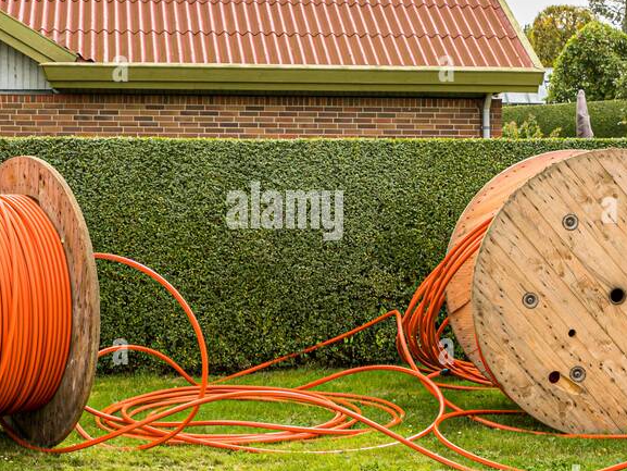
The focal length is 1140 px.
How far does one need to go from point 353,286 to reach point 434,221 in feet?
3.29

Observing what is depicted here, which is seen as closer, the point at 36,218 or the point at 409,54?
the point at 36,218

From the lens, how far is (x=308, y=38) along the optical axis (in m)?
14.5

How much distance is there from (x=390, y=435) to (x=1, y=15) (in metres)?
7.51

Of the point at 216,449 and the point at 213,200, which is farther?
the point at 213,200

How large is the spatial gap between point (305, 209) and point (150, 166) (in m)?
1.53

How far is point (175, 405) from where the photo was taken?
8.74 m

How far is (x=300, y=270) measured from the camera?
35.6 feet

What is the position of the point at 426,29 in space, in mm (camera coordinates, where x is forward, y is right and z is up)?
(14881, 1456, 2650)

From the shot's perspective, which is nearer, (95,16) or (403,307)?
(403,307)

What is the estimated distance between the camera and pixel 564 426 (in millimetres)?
7854

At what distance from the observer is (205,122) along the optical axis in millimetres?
13296

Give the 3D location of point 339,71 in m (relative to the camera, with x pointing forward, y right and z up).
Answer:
(13.18, 0.30, 1.88)

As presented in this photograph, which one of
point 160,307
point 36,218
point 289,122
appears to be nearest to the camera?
point 36,218

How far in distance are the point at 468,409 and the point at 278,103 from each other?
5.67m

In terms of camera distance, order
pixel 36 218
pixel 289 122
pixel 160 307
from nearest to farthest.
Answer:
pixel 36 218, pixel 160 307, pixel 289 122

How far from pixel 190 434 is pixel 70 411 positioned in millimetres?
964

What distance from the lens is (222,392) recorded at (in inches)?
346

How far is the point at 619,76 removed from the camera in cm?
3253

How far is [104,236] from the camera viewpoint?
10.6 m

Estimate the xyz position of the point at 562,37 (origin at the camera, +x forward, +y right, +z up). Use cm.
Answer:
(5114, 1100, 874)

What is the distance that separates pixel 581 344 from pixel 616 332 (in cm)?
26

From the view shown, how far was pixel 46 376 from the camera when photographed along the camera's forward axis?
23.6ft
